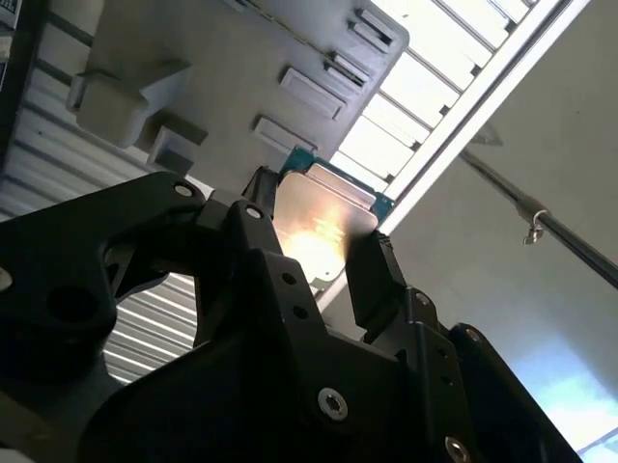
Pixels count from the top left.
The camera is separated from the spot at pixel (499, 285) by 152.2 cm.
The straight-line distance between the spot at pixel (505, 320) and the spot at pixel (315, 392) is 181.2 cm.
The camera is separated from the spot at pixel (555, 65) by 110.3 cm.
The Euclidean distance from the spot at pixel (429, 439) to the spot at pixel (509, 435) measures 3.8 cm.
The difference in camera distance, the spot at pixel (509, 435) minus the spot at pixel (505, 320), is -153.5 cm.
